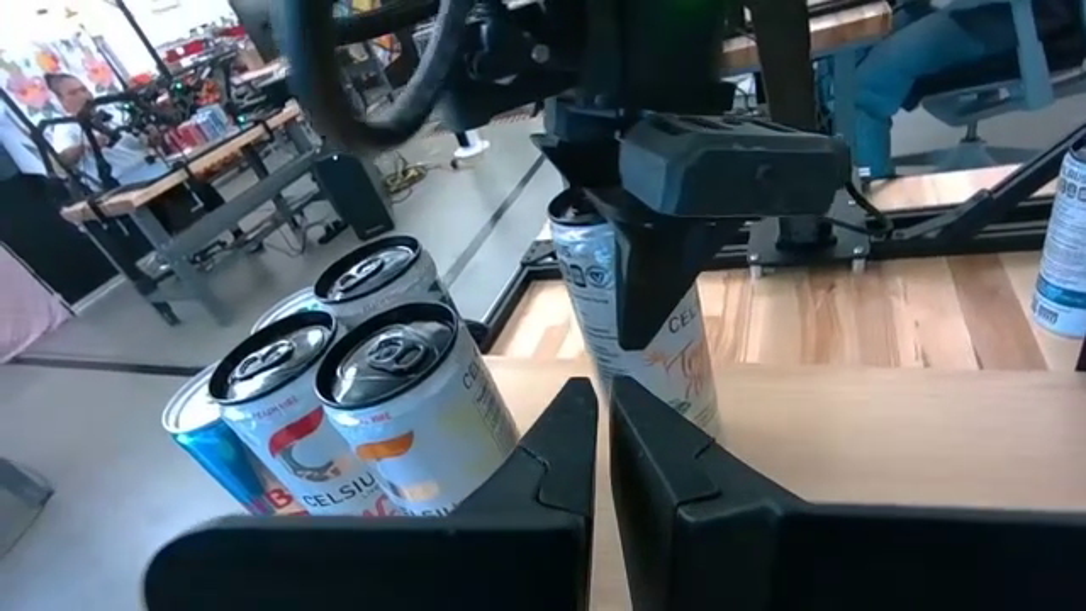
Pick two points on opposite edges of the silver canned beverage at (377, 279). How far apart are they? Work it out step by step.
Actual size ≈ 5.6 cm
Opposite edges: (314, 292), (434, 269)
Size in the image = √((434 − 314)² + (292 − 269)²) = 122 px
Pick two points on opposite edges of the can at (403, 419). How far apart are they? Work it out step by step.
Actual size ≈ 5.1 cm
Opposite edges: (357, 454), (481, 360)
Size in the image = √((481 − 357)² + (454 − 360)²) = 156 px
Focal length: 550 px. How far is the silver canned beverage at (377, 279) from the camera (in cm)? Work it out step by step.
Distance from the camera = focal length × actual size / size in the image = 550 × 5.6 / 122 = 25.2 cm
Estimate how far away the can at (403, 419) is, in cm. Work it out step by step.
Distance from the camera = focal length × actual size / size in the image = 550 × 5.1 / 156 = 18.0 cm
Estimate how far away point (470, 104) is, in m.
0.174
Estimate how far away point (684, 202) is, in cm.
13.9
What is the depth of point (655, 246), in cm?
20.1
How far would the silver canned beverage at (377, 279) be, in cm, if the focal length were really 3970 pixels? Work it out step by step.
Distance from the camera = focal length × actual size / size in the image = 3970 × 5.6 / 122 = 182.2 cm
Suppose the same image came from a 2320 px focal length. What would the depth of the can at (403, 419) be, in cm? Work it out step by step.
Distance from the camera = focal length × actual size / size in the image = 2320 × 5.1 / 156 = 75.8 cm
